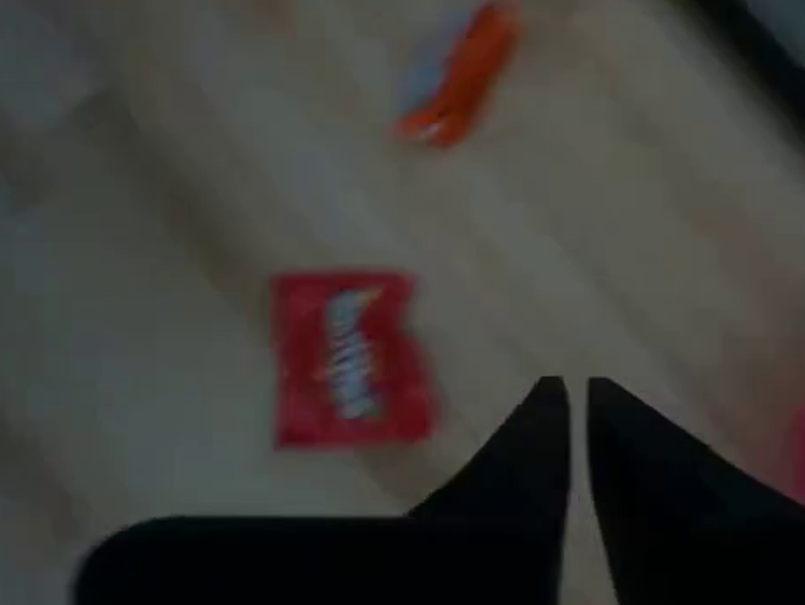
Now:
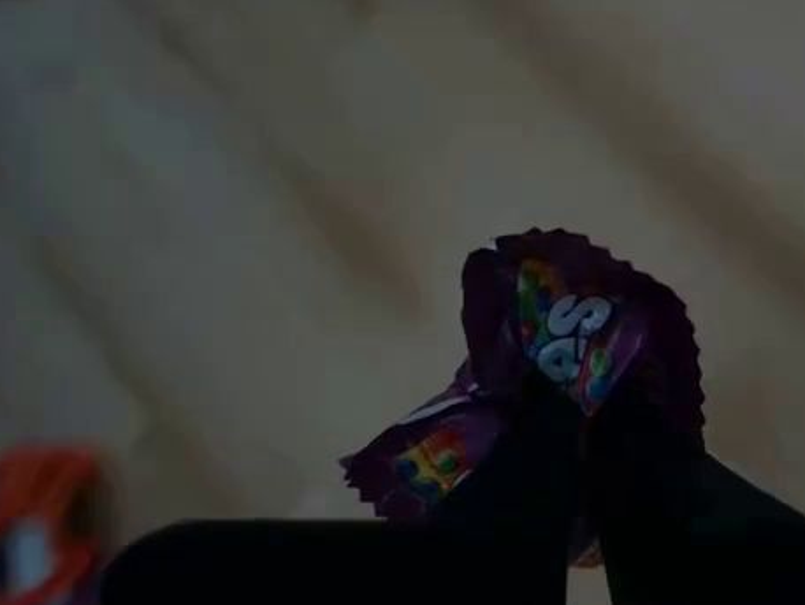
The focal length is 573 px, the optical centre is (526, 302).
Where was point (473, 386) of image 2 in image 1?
moved
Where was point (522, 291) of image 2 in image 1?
moved
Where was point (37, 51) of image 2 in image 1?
out of view
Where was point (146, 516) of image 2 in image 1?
out of view
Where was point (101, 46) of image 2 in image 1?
out of view
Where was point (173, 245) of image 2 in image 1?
out of view
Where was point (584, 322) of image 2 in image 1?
moved
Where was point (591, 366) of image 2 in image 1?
moved
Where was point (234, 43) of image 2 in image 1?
out of view
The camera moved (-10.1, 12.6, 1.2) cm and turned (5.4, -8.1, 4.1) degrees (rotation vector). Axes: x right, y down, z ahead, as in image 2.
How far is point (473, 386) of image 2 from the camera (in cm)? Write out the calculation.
Same point in image 1: it moved, so can't triangulate
Depth by eye ≈ 10.5 cm
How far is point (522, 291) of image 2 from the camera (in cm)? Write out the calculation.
Same point in image 1: it moved, so can't triangulate
Depth by eye ≈ 10.3 cm
